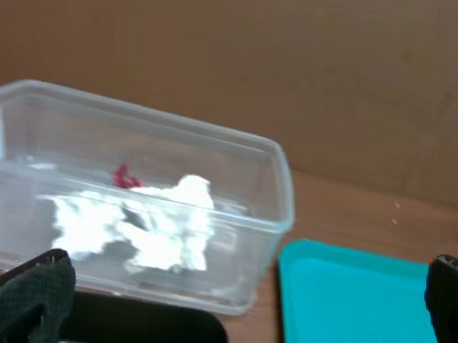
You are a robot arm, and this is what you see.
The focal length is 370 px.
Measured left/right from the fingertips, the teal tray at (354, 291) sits 114 mm right.
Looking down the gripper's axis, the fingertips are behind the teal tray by 223 mm.
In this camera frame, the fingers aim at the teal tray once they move down.
